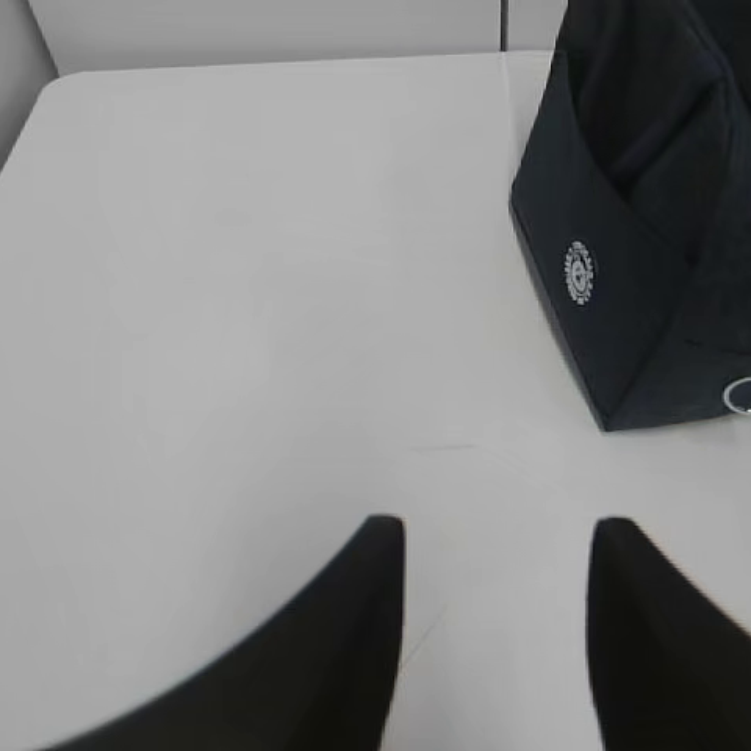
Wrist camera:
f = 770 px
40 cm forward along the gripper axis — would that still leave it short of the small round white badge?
no
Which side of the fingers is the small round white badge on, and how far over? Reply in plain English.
It comes to 4.4 cm to the right.
